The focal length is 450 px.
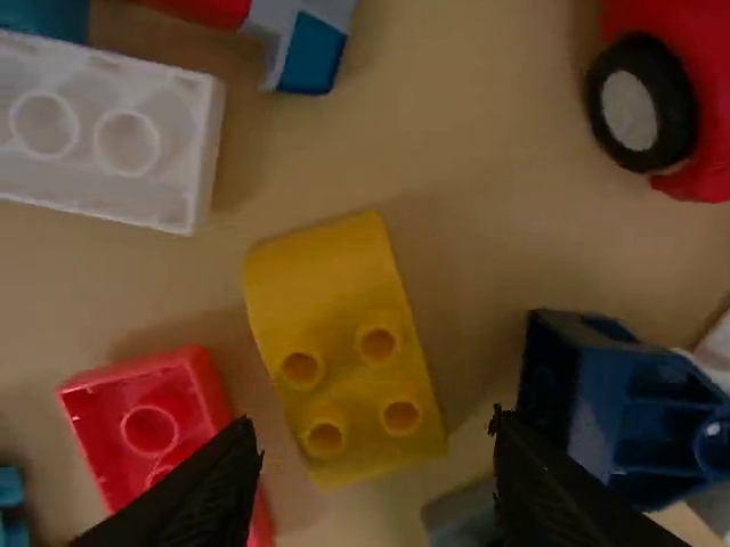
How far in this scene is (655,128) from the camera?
3.43 inches

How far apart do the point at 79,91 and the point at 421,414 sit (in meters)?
0.096

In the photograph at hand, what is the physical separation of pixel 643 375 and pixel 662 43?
2.40 inches

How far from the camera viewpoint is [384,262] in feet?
0.307

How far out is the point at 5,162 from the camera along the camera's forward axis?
3.54 inches

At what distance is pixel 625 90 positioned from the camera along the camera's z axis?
9.0cm

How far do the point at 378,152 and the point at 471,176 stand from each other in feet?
0.075

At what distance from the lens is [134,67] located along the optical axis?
0.281ft

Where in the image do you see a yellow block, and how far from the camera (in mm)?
(343, 343), 94 mm

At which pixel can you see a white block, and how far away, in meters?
[104, 130], 0.089 meters

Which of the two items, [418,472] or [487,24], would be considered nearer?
[487,24]

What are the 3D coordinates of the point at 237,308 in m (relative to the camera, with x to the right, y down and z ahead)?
(-0.034, 0.008, 0.110)

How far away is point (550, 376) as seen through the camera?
94 millimetres

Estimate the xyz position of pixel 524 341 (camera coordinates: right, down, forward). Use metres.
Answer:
(0.038, 0.016, 0.114)

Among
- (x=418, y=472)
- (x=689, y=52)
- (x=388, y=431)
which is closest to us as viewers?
(x=689, y=52)

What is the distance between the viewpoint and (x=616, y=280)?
11.2 cm

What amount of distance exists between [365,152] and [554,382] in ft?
0.215

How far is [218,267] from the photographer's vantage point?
0.108m

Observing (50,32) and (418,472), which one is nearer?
(50,32)
